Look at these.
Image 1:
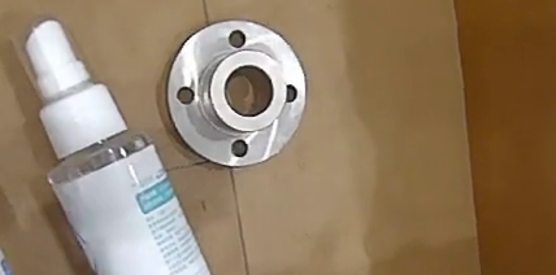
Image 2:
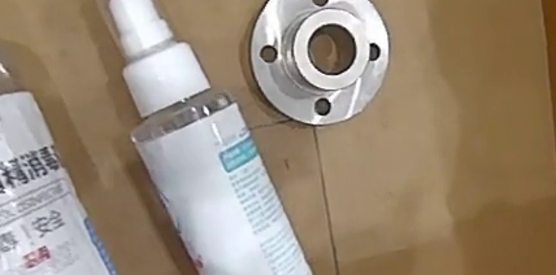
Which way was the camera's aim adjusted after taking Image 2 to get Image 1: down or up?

Up

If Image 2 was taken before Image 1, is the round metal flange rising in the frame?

No

